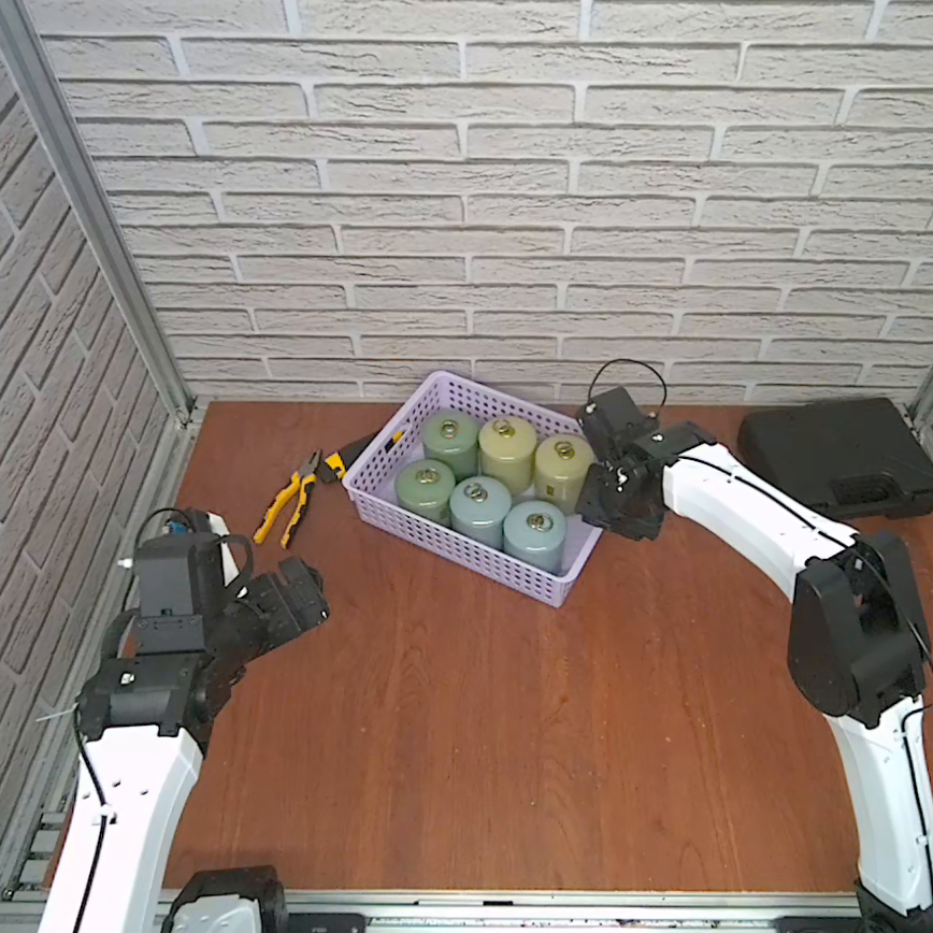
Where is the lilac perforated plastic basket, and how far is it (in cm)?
(372, 479), 108.0 cm
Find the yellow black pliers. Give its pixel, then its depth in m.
(317, 469), 1.128 m
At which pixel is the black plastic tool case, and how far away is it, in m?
(858, 459), 1.089 m
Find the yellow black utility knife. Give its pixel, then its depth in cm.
(340, 461), 112.9 cm
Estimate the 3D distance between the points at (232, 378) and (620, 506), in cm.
70.7
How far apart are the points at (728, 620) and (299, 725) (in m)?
0.544
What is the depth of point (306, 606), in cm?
71.1
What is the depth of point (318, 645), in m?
0.972
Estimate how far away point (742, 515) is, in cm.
65.2
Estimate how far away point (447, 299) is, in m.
1.119
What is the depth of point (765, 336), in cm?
117.2
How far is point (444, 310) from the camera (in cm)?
113.3
